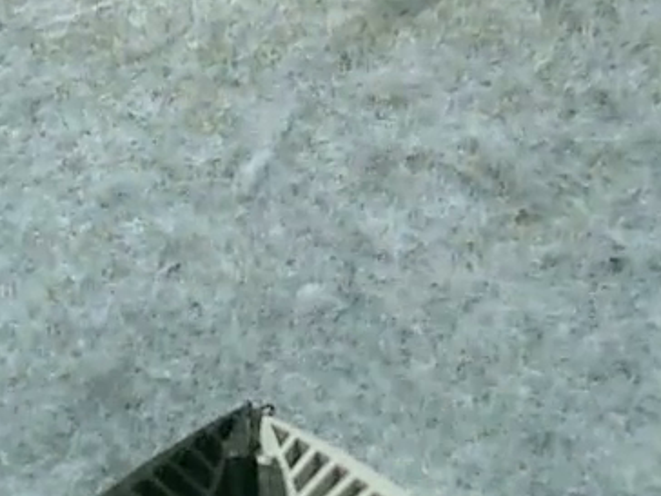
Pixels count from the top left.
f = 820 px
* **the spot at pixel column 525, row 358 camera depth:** 14.4 centimetres.
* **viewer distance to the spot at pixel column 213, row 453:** 11.9 centimetres.
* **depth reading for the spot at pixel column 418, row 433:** 14.1 centimetres.
